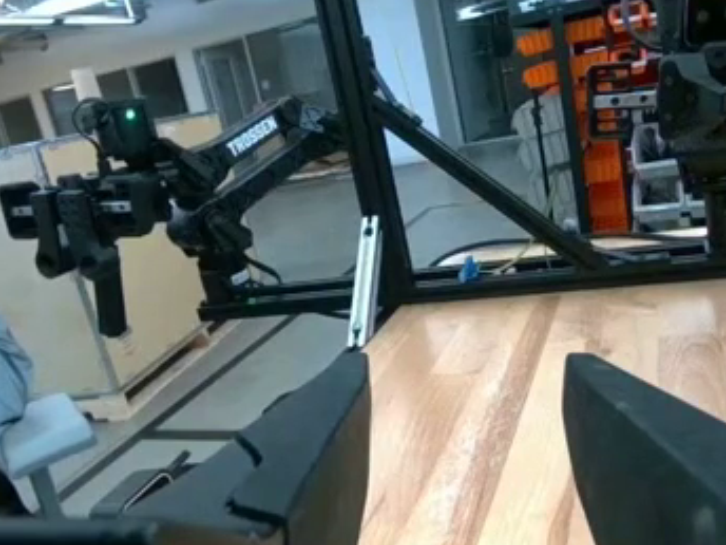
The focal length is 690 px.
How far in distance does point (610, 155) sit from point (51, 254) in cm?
220.2

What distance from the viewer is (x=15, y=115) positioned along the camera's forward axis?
4816mm

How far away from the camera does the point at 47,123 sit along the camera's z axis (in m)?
4.82

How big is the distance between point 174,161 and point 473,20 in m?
4.27

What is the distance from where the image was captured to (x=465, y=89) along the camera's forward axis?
4732mm

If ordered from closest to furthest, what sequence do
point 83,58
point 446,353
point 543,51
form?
point 446,353 < point 543,51 < point 83,58

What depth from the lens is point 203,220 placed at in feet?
2.80

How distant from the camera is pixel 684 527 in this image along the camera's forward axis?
6.6 centimetres

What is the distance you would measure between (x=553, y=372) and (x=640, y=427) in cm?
47.9

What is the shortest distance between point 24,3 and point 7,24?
18.4cm

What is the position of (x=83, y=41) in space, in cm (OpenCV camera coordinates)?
(-193.2, -160.5, 474.9)

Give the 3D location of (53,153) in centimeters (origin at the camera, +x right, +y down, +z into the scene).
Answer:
(-114.3, -44.4, 255.6)

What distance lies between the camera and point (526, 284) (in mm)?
711

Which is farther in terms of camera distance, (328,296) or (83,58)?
(83,58)

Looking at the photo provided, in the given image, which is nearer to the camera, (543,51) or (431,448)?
(431,448)

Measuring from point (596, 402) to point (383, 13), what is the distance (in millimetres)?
4913

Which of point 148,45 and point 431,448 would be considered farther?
point 148,45

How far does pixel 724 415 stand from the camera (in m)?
0.42

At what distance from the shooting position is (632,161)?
7.139 ft

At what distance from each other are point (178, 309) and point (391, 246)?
8.561 ft

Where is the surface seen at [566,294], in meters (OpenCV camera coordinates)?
(0.209, 0.022, 0.684)

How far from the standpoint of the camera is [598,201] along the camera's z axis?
2.59 meters

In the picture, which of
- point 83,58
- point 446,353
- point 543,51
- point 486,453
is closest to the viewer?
point 486,453
